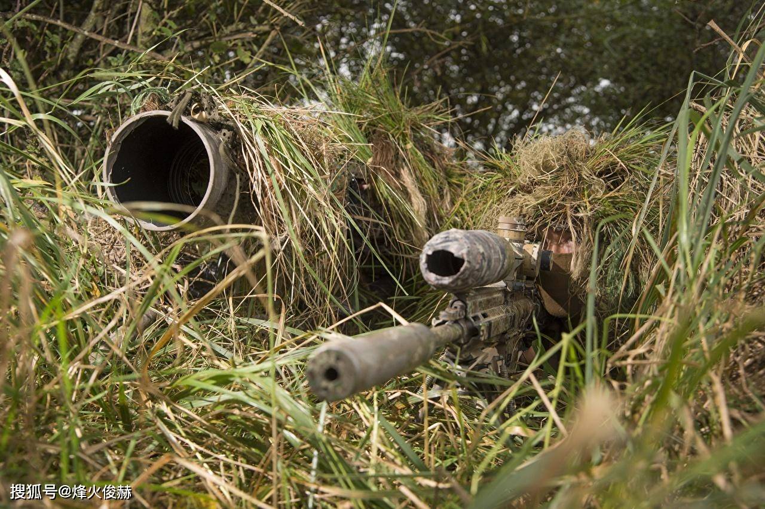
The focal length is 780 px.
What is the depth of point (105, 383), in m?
0.705
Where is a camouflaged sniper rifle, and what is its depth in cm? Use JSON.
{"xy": [466, 317], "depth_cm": 76.0}
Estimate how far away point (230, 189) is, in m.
0.903
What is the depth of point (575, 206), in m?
1.029
